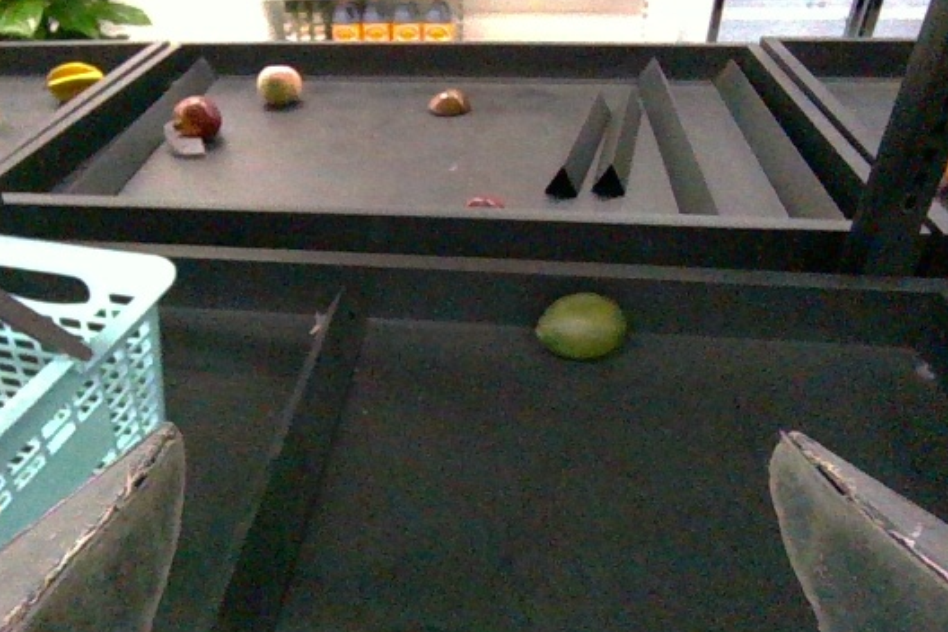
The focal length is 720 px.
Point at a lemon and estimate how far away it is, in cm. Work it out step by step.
Position in the image: (584, 325)
Edge pixels: (537, 326), (627, 326)
Size in pixels = 627 - 537 = 90 px
True size ~ 9.4 cm
Depth = focal length * true size / size in pixels = 720 * 9.4 / 90 = 75.2 cm
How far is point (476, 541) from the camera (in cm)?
57.4
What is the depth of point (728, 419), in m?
0.678
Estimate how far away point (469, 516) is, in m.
0.595
